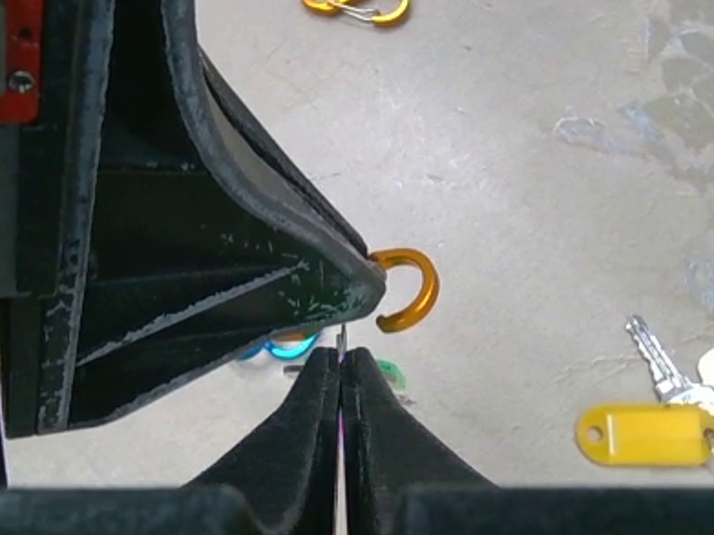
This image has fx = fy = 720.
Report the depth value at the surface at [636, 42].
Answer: ~0.307 m
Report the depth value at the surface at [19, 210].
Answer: ~0.079 m
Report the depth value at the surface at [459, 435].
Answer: ~0.271 m
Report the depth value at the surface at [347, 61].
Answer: ~0.321 m
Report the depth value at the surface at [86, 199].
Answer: ~0.089 m
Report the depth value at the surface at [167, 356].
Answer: ~0.141 m
